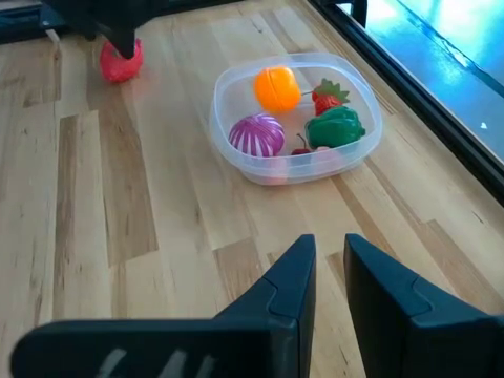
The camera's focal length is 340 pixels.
(1) Determine whether the red fruit @ (121, 68) must move left or right to become horizontally centred in the image.
Solution: right
(2) Left or right: which way does the green pepper @ (335, 130) travel to reach the red fruit @ (121, 68) in this shot?
Solution: left
(3) In relation to the orange toy fruit @ (275, 84), is the red fruit @ (121, 68) right or left in the image?
Solution: left
(4) Compared to the red fruit @ (121, 68), is the green pepper @ (335, 130) down or up on screen?
Solution: down
(5) Is the orange toy fruit @ (275, 84) too wide for fingers limited to a 3.4 centimeters opening? Reply YES or NO.
Solution: YES
(6) Is the green pepper @ (335, 130) less wide than 3 centimeters? Reply YES or NO.
Solution: NO
